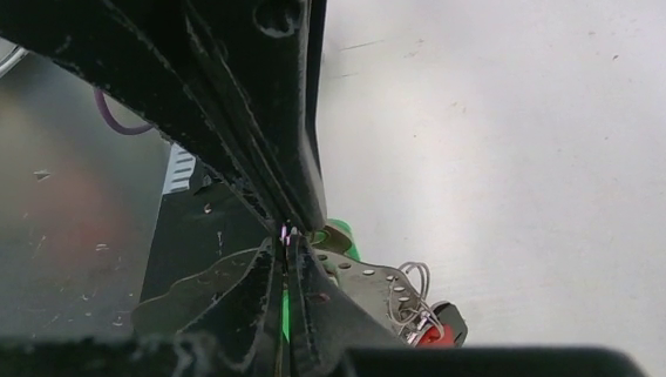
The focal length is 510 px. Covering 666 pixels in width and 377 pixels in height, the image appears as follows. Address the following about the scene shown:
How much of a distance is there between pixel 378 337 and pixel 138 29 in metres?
0.059

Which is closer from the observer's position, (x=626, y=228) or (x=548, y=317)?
(x=548, y=317)

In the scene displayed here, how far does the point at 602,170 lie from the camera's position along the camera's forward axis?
1.224ft

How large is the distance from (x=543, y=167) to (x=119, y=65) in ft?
1.177

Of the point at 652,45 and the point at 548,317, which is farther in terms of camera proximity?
the point at 652,45

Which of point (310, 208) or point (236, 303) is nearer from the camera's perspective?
point (236, 303)

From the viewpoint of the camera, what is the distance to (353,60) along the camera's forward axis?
0.501 metres

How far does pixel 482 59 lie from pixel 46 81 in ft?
1.683

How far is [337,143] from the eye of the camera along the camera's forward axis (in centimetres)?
44.0

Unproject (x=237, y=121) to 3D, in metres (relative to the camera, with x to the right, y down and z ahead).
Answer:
(-0.019, -0.013, 0.099)

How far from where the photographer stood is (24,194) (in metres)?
0.492

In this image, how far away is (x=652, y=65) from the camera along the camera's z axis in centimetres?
42.1

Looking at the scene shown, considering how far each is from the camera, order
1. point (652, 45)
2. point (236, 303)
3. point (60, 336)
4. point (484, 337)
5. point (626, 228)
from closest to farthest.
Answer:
point (236, 303), point (484, 337), point (626, 228), point (60, 336), point (652, 45)

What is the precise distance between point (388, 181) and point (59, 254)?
0.973 ft

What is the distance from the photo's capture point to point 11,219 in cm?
47.4

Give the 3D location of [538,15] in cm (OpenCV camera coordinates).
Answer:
(19.0, -16.1, 48.6)

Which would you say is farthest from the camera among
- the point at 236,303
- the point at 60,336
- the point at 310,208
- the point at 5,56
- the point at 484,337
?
the point at 5,56

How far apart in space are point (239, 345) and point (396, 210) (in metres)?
0.321

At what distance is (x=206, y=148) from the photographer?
0.106 meters

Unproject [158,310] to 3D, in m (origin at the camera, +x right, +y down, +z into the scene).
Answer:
(-0.133, 0.093, 0.375)

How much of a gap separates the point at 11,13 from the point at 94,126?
0.519 metres

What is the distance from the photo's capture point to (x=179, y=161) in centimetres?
46.9

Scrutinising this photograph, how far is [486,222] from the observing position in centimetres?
36.7
